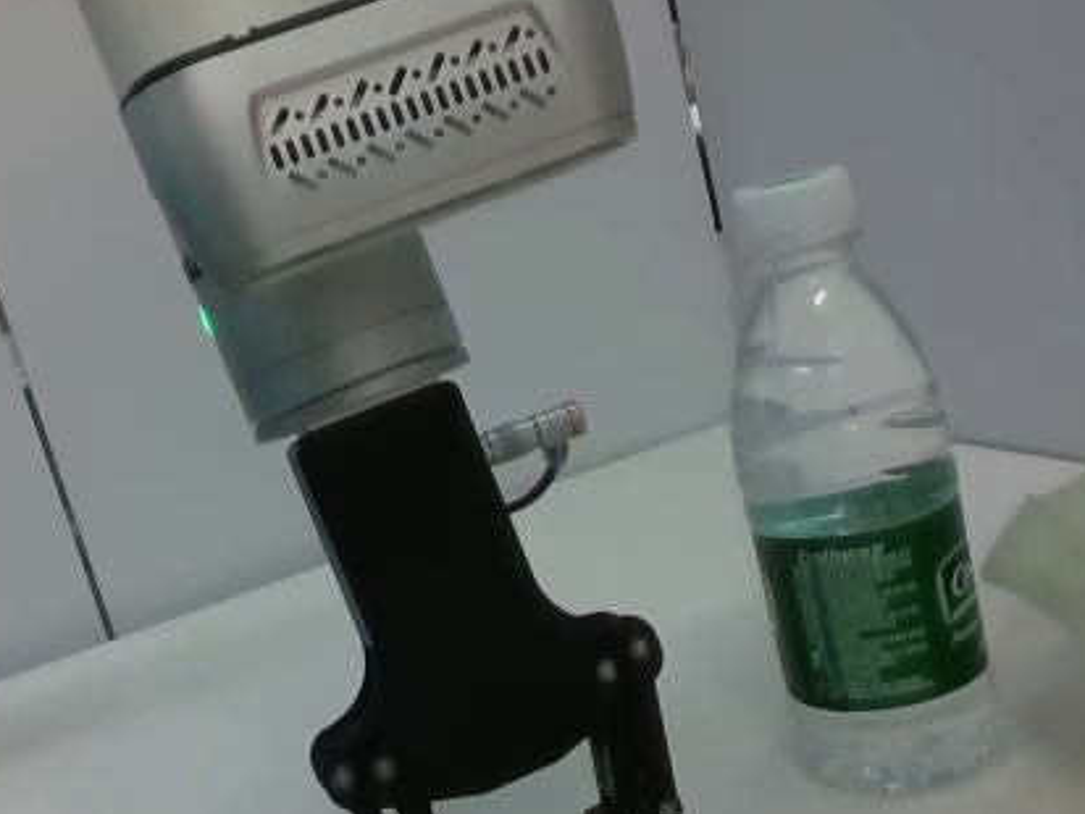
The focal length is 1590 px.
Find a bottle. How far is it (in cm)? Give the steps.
Pixel: (868, 518)
Edges: (786, 180), (913, 792)
Size in the image = sqrt((913 - 786)^2 + (792 - 180)^2) = 625 px
Physical size: about 17.7 cm
Depth = focal length * physical size / size in the image = 1590 * 17.7 / 625 = 45.0 cm
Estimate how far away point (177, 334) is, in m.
0.837
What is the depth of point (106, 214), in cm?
81.5
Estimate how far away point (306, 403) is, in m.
0.356
